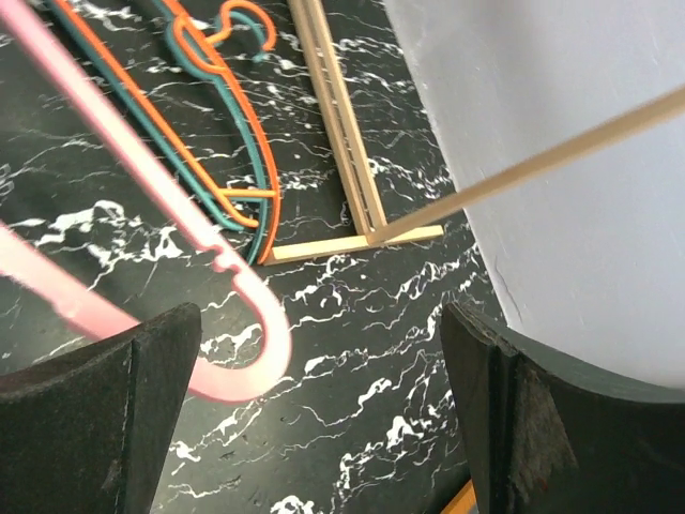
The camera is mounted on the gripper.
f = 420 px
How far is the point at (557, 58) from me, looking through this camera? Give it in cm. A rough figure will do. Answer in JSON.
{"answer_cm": 55}
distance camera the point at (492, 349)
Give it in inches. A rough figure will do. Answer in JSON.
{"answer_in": 4}
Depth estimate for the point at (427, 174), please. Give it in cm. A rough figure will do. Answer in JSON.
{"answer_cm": 63}
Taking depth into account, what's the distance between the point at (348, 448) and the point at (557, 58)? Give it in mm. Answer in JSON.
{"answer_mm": 544}
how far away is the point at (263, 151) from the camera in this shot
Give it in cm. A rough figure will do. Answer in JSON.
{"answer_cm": 41}
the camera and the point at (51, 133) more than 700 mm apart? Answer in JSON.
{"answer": false}
